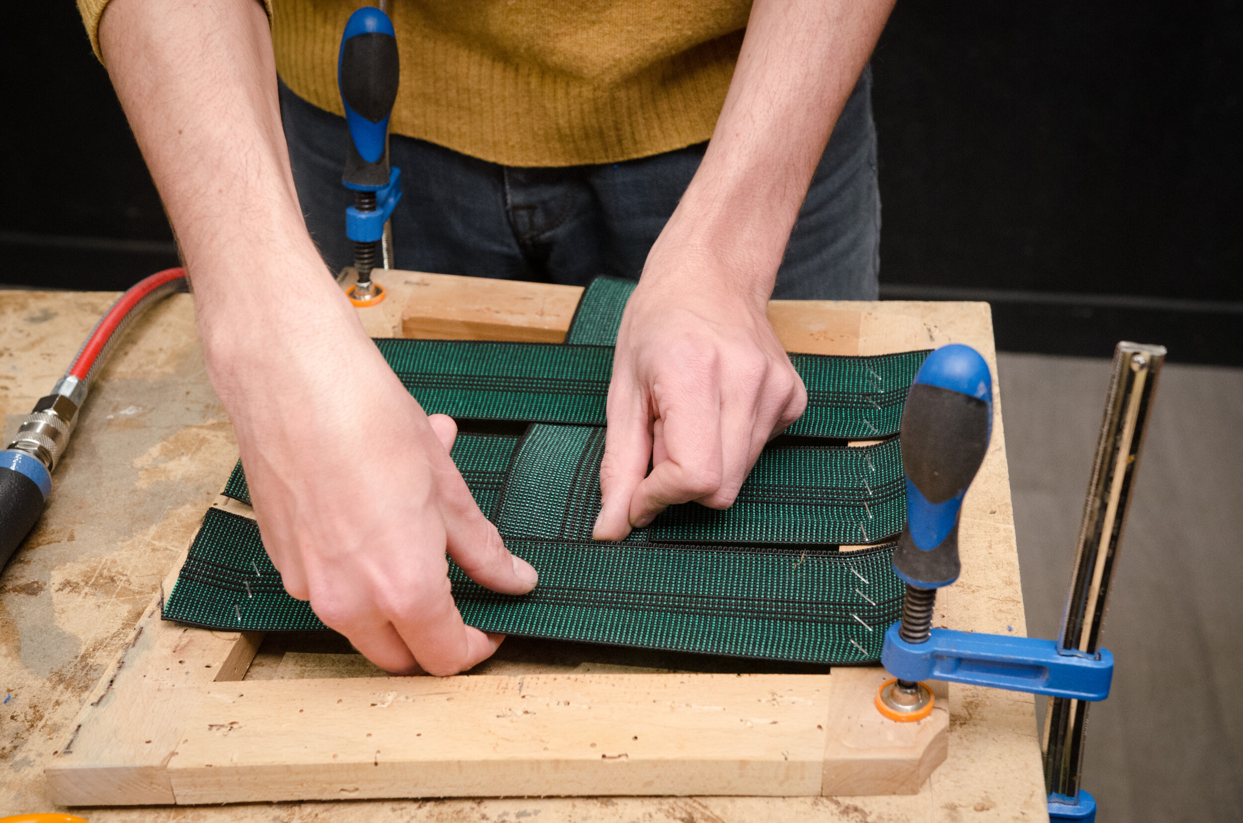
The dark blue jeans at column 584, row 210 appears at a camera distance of 95.5 cm.
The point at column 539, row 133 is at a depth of 90.5 cm.
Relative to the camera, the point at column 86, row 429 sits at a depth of 83.4 cm.
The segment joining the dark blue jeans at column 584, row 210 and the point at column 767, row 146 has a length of 20.2 cm.
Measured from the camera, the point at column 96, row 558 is 74.4 cm away.
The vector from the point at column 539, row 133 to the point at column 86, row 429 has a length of 32.1 cm.
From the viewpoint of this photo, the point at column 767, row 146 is 78.0 cm away.
